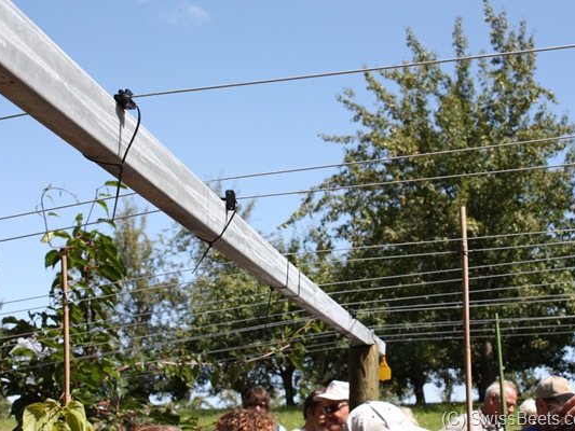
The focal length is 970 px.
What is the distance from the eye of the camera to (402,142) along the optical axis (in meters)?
22.1

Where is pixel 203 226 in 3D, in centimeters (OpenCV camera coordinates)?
(-35, 5, 406)

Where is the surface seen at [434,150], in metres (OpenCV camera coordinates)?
(3.44, -1.53, 22.65)

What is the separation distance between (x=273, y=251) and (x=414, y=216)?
17.3 meters

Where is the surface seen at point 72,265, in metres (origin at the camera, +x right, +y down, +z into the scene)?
(-1.34, 0.31, 6.01)

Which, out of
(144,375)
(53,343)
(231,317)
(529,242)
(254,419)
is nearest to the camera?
(254,419)

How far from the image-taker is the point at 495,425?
5669mm

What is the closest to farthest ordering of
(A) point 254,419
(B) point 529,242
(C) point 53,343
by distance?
(A) point 254,419, (C) point 53,343, (B) point 529,242

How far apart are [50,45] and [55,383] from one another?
3.63 metres

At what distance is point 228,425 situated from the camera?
349 cm

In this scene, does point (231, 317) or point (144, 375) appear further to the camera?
point (231, 317)

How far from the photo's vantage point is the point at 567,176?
23.2 m

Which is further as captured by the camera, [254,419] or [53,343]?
[53,343]

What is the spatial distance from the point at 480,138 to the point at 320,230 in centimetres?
450

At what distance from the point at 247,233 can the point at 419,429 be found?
1326 mm

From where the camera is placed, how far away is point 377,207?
2270cm

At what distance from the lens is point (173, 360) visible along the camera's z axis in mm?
6938

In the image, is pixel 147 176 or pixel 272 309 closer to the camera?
pixel 147 176

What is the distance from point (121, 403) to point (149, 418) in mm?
204

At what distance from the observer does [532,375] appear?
27559mm

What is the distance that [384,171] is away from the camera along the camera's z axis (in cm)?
2287

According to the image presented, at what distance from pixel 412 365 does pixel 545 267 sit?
264 inches

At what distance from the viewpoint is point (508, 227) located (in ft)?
69.8
